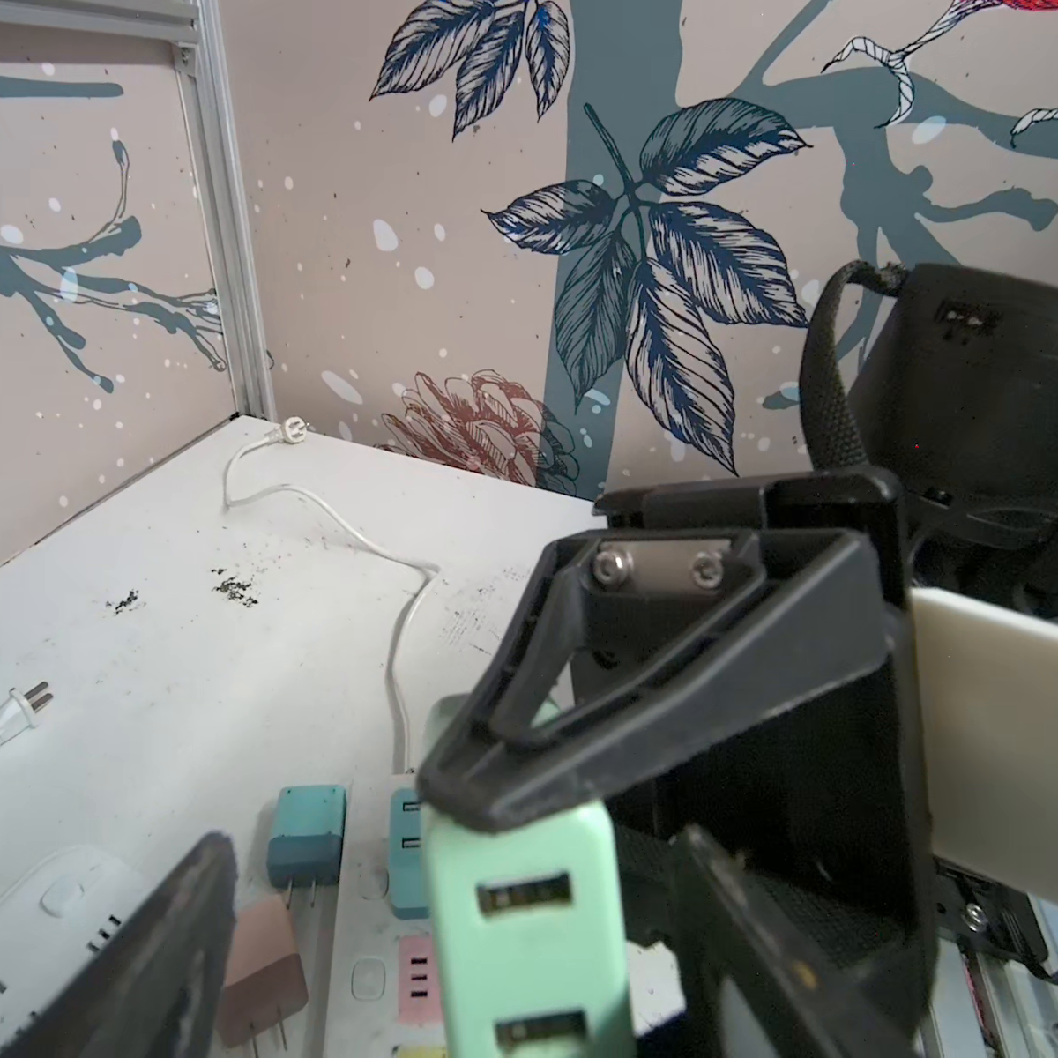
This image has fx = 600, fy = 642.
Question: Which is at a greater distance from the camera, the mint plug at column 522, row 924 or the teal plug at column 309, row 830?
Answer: The teal plug is further.

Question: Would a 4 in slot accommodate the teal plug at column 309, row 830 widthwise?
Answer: Yes

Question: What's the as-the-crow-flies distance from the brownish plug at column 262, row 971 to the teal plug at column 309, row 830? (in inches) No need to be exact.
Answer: I get 3 in.

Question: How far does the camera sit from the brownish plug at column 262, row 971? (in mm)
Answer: The depth is 285 mm.

